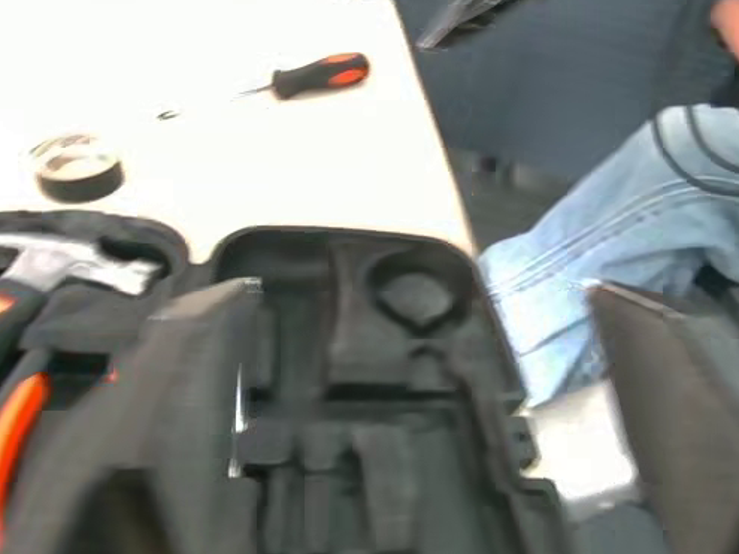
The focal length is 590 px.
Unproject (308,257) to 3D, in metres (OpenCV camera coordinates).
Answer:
(-0.032, -0.010, 0.313)

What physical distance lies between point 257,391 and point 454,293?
0.113 m

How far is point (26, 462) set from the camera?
0.214 metres

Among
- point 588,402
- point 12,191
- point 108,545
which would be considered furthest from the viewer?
point 588,402

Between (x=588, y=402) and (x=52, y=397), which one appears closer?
(x=52, y=397)

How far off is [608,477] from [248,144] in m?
0.344

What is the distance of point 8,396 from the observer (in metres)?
0.223

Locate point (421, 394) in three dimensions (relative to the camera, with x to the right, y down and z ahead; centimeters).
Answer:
(2.3, 5.3, 26.7)

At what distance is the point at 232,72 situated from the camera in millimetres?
469

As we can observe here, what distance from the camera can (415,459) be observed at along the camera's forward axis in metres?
0.248

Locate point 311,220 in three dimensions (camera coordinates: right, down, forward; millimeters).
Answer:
(-35, -35, 361)

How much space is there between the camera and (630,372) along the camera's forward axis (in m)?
0.088

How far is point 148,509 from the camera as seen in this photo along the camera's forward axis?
0.221 ft

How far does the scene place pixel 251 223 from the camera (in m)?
0.349

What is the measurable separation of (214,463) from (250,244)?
0.233m

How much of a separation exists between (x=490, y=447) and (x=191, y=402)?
18.8cm

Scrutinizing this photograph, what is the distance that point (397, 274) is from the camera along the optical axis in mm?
310

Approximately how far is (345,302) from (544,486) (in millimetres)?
118

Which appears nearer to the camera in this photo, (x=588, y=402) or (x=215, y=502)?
(x=215, y=502)

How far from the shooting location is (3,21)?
472mm

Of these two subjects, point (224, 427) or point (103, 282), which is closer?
point (224, 427)

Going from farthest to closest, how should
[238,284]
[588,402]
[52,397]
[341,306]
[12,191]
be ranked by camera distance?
[588,402]
[12,191]
[341,306]
[52,397]
[238,284]

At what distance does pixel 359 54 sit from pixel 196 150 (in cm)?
17.9
